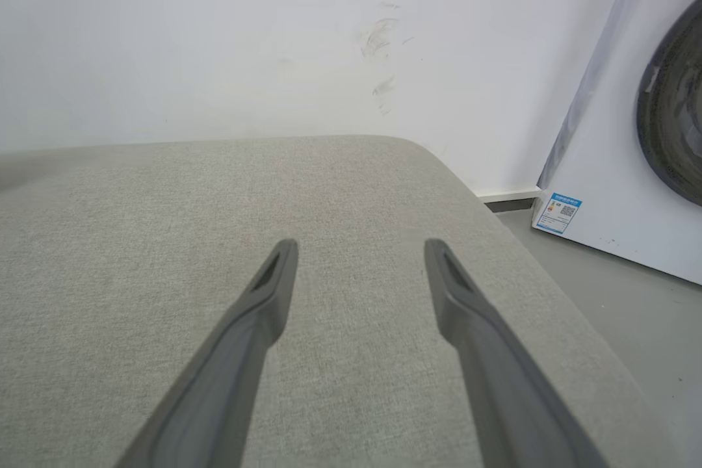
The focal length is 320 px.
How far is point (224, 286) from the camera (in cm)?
23.3
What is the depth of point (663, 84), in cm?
59.1
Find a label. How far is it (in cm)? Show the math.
Pixel: (558, 212)
Opposite edges: (549, 231), (567, 197)
Span in the image = sqrt((567 - 549)**2 + (231 - 197)**2) = 38 px
Actual span ~ 10.2 cm
Distance = focal length * actual span / span in the image = 320 * 10.2 / 38 = 85.9 cm
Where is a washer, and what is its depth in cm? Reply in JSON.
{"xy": [620, 195], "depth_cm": 74.1}
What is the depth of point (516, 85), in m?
0.752
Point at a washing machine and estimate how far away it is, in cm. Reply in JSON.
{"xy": [691, 130], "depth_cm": 60.6}
